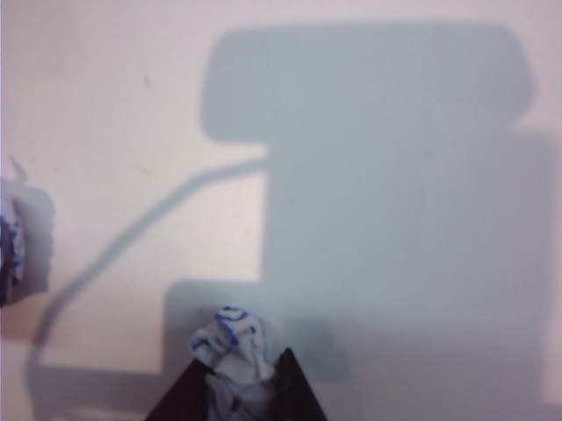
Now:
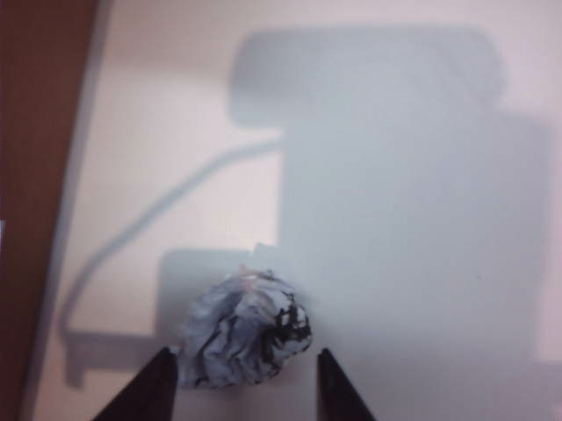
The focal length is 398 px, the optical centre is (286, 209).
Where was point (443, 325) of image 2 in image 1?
out of view
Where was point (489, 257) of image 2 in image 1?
out of view
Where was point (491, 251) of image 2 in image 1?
out of view
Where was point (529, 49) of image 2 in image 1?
out of view
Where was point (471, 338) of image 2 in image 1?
out of view
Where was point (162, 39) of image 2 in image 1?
out of view
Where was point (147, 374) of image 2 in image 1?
on the gripper
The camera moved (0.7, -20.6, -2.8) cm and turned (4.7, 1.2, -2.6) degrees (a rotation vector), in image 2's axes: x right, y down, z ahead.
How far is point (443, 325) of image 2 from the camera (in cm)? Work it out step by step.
Match in image 1: out of view, so can't triangulate
Estimated depth ≈ 12.7 cm
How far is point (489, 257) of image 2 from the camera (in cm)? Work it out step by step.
Match in image 1: out of view, so can't triangulate
Estimated depth ≈ 12.5 cm
